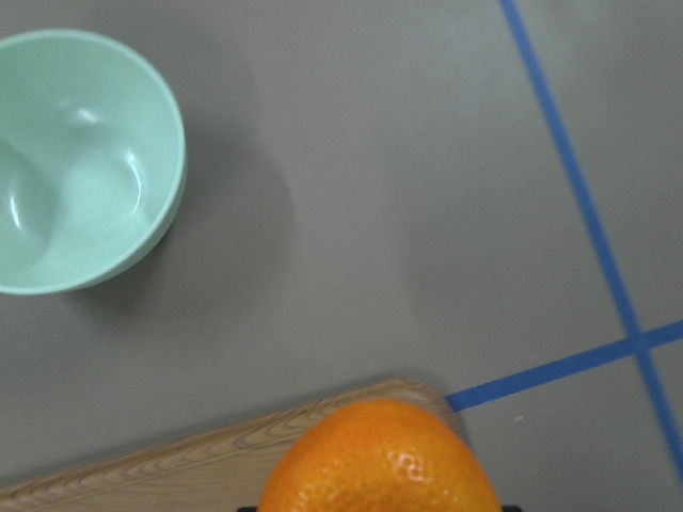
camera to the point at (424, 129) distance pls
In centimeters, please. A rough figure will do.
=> I'd estimate 31 cm.
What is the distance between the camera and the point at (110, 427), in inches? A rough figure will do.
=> 11 in.
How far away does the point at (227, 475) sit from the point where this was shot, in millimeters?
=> It's 258 mm away.
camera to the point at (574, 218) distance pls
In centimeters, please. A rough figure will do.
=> I'd estimate 30 cm.
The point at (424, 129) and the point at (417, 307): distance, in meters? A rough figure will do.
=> roughly 0.11 m
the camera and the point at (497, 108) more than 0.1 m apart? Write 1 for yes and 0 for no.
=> 1
